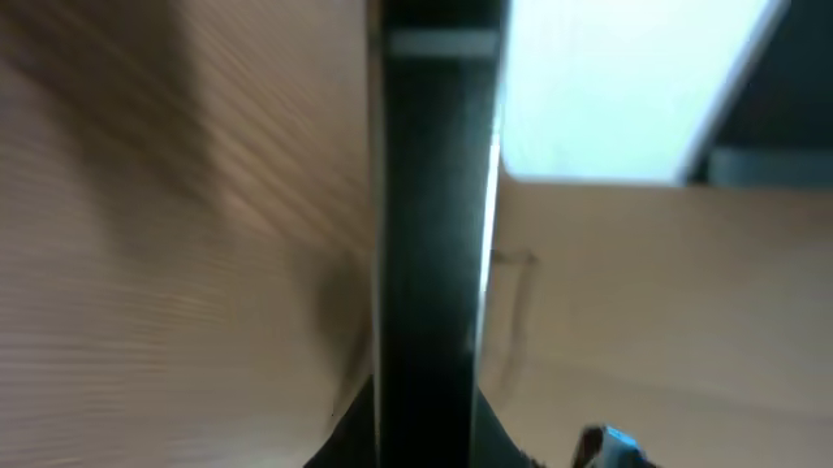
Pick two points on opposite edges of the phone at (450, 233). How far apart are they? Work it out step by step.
Actual size: about 1.3 cm
Edge pixels: (381, 232), (490, 235)
Size in pixels = sqrt((490 - 381)^2 + (235 - 232)^2) = 109 px
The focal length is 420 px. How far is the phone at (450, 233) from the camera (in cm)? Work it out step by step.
Depth = focal length * actual size / size in pixels = 420 * 1.3 / 109 = 5.0 cm
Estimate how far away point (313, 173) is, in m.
0.330
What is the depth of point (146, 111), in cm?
20.4
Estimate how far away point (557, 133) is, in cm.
80.5
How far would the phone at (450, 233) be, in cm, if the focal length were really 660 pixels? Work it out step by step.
Depth = focal length * actual size / size in pixels = 660 * 1.3 / 109 = 7.9 cm
